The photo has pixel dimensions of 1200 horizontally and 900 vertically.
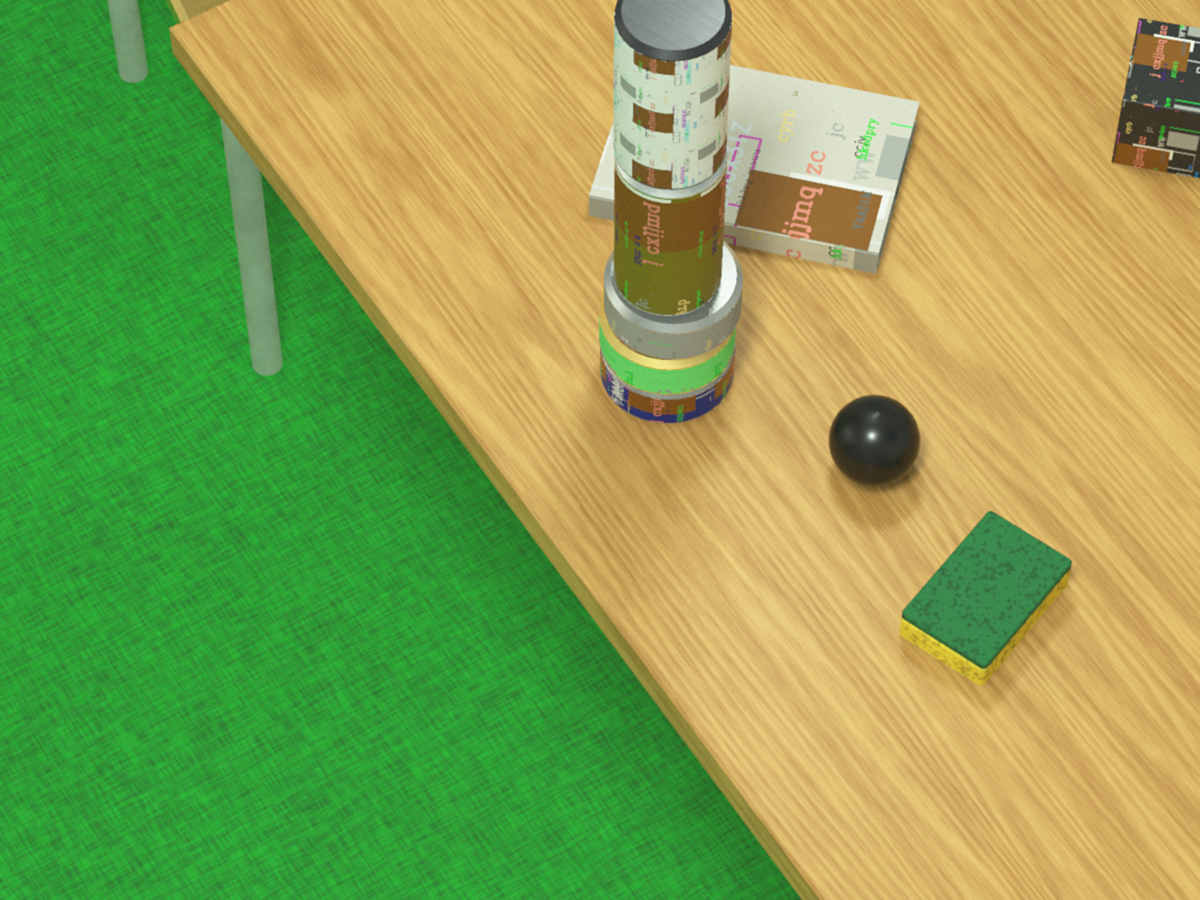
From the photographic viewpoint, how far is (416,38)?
252.6cm

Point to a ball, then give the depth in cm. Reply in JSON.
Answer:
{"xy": [874, 440], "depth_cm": 227.4}

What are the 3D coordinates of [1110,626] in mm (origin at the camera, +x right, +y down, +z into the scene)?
(309, 107, 2259)

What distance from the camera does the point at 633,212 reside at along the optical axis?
7.173 feet

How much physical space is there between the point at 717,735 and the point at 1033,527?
9.72 inches

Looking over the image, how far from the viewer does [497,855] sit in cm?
313.1

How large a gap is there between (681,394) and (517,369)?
0.381 ft

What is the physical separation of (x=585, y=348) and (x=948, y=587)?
0.30 meters

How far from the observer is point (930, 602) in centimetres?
223.8

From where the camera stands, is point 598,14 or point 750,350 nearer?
point 750,350

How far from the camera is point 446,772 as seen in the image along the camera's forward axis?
3.18 meters

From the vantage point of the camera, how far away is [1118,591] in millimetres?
2273

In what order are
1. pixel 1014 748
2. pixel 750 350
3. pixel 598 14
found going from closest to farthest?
pixel 1014 748 → pixel 750 350 → pixel 598 14

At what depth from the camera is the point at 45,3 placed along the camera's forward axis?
3672 mm

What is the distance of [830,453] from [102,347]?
128.5 centimetres

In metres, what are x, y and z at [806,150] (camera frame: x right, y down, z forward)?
(0.135, -0.196, 2.444)

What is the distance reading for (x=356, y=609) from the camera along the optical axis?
3270 mm

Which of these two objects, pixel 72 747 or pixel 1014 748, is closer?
pixel 1014 748
